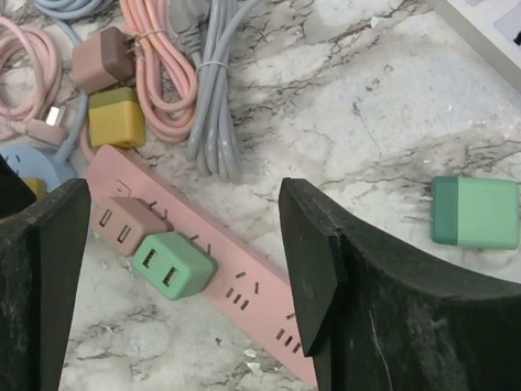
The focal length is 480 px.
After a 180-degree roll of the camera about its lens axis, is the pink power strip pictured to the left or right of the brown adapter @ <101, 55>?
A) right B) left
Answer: B
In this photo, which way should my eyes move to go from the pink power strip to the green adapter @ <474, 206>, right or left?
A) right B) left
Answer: A
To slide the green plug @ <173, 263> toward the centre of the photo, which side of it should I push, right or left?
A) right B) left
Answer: B
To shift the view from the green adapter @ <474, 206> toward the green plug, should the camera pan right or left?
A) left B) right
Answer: A
